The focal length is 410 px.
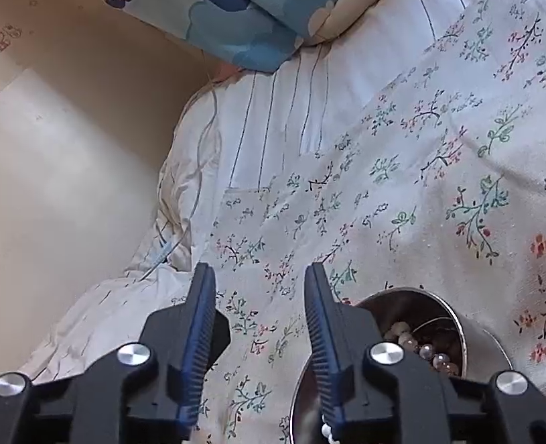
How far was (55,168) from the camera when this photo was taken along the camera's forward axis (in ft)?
2.984

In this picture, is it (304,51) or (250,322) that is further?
(304,51)

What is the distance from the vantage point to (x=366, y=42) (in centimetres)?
62.1

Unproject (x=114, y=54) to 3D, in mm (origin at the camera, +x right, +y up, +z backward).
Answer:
(-485, 501, -1114)

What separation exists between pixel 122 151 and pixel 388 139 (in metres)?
0.819

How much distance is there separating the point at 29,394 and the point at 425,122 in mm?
338

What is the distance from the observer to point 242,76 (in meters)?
0.879

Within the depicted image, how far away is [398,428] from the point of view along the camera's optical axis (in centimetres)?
6.6

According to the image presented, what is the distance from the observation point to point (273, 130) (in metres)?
0.733

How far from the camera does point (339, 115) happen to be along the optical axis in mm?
586

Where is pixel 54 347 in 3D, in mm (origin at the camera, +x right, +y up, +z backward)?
(-382, -231, -635)

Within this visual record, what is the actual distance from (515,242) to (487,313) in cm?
3.6

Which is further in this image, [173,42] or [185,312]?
[173,42]

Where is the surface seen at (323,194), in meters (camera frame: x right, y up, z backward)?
(0.054, 0.028, -0.434)

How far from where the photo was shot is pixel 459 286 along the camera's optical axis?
200 mm

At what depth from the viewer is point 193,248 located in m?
0.678

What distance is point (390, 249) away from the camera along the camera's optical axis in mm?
261

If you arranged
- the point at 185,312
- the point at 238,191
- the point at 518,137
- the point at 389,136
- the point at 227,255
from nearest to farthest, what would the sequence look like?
1. the point at 185,312
2. the point at 518,137
3. the point at 389,136
4. the point at 227,255
5. the point at 238,191

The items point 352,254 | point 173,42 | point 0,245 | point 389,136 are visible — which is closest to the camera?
point 352,254

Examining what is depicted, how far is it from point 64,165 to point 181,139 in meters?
0.319

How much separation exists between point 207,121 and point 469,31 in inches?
24.12

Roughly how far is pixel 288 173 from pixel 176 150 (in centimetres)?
39.4

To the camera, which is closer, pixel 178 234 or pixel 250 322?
pixel 250 322
